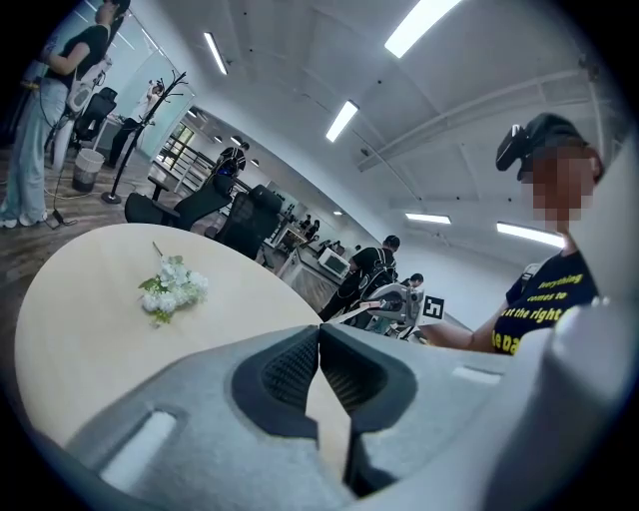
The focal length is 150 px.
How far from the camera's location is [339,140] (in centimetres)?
341.8

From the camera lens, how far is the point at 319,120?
318.5 cm

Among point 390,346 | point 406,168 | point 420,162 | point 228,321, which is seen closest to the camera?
point 390,346

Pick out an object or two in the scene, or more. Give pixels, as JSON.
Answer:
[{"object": "thin pale strip", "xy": [349, 314]}]

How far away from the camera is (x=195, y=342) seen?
0.812 ft

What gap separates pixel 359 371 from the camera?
0.206 feet

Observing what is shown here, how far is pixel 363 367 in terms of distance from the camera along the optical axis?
6.1 centimetres

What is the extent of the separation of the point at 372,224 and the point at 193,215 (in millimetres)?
4512

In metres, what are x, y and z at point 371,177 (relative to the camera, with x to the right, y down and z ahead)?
(1.559, -2.162, 4.034)

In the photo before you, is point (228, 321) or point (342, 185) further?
point (342, 185)

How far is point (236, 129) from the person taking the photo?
301.0 cm

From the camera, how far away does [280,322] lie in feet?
1.73

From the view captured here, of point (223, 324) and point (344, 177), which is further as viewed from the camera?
point (344, 177)

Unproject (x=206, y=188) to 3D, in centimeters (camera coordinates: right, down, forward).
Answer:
(-116.3, -65.0, 128.6)

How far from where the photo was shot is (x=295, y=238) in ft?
14.47

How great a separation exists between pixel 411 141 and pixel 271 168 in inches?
146.98

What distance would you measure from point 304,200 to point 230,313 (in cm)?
454.3

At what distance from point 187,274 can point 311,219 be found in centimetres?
454.3
